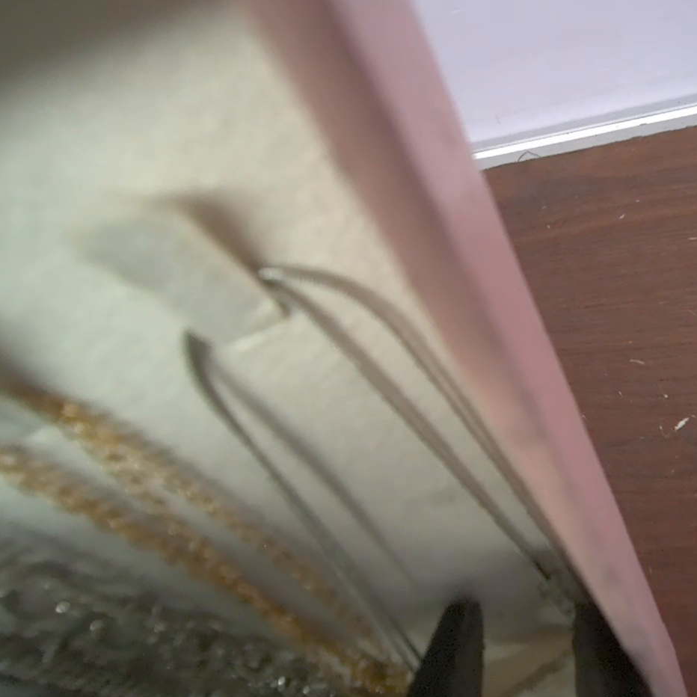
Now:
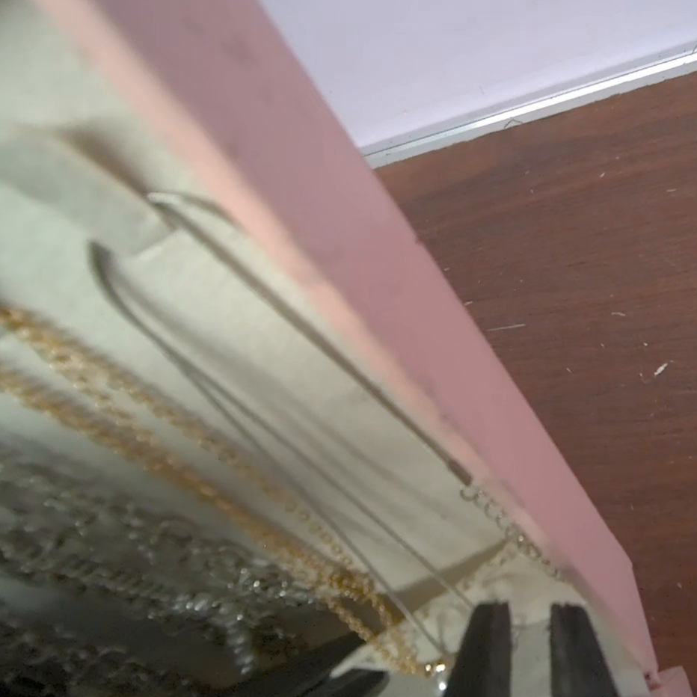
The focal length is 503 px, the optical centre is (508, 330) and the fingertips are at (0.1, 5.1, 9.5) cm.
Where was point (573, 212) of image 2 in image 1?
[590, 251]
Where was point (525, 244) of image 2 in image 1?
[540, 282]
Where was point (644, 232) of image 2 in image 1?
[664, 278]
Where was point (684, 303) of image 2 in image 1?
out of view
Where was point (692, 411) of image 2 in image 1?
out of view
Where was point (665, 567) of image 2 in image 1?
[687, 639]
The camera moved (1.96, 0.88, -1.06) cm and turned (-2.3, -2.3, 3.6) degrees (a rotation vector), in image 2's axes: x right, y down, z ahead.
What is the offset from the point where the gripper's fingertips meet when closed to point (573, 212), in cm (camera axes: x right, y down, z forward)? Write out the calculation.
Match in image 1: (590, 251)
Lens distortion: small
With the camera's turn undone = (590, 251) rotated by (2.3, 2.3, -3.6) degrees = (606, 224)
Parallax in x = 606 - 573 = 33 px
Pixels from centre = 606 - 508 = 98 px
Depth = (focal length * move right - pixels from centre * move ahead) / parallax = (503 * 1.96 - 98 * (-1.06)) / 33 = (985.88 - (-103.88)) / 33 = 1089.76 / 33 = 33.0 cm
Right of the camera ≈ 4.3 cm
Down from the camera ≈ -7.2 cm
Offset = (right, down, depth) - fingertips = (4.3, -7.2, 33.0) - (0.1, 5.1, 9.5) = (4.2, -12.3, 23.5) cm
Between the fingers? no
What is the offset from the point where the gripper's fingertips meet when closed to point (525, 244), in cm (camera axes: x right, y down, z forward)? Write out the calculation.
Match in image 1: (540, 282)
Lens distortion: small
With the camera's turn undone = (540, 282) rotated by (2.3, 2.3, -3.6) degrees = (557, 259)
Parallax in x = 557 - 525 = 32 px
Pixels from centre = 557 - 508 = 49 px
Depth = (focal length * move right - pixels from centre * move ahead) / parallax = (503 * 1.96 - 49 * (-1.06)) / 32 = (985.88 - (-51.94)) / 32 = 1037.82 / 32 = 32.4 cm
Right of the camera ≈ 1.1 cm
Down from the camera ≈ -5.2 cm
Offset = (right, down, depth) - fingertips = (1.1, -5.2, 32.4) - (0.1, 5.1, 9.5) = (1.0, -10.3, 22.9) cm
Between the fingers? no
